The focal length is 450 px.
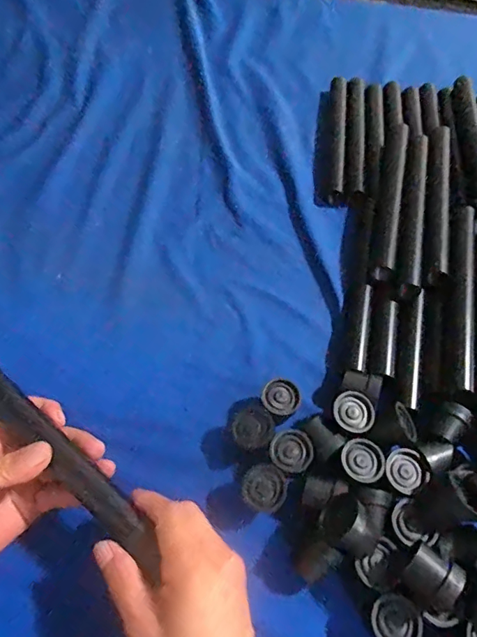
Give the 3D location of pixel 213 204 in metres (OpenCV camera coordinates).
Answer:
(-0.030, -0.136, 0.537)

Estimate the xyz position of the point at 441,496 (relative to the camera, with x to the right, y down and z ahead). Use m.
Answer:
(0.158, 0.139, 0.352)

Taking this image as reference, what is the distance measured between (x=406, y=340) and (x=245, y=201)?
24.4 centimetres

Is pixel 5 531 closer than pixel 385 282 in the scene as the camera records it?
Yes

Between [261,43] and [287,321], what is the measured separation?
0.493m

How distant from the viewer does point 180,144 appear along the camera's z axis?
1.903ft

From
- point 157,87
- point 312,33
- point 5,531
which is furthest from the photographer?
point 312,33

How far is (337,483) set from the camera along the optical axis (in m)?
0.361

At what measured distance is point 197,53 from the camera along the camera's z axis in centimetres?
66.4

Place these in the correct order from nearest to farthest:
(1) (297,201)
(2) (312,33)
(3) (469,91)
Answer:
(1) (297,201), (3) (469,91), (2) (312,33)

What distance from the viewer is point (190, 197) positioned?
21.27 inches

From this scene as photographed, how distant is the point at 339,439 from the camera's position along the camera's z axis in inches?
14.77

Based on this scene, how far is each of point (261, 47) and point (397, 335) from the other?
52.0cm

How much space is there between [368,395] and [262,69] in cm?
52.4

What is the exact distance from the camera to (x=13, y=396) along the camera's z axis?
14.00 inches

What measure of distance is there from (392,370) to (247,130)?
1.187ft

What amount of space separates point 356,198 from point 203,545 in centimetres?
40.7

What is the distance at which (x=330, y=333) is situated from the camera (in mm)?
455

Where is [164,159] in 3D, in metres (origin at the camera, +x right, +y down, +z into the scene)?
(-0.094, -0.201, 0.569)

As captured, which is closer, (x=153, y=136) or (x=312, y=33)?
(x=153, y=136)

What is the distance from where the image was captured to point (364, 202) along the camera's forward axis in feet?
1.717

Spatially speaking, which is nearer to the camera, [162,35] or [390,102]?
[390,102]

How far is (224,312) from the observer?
476 millimetres
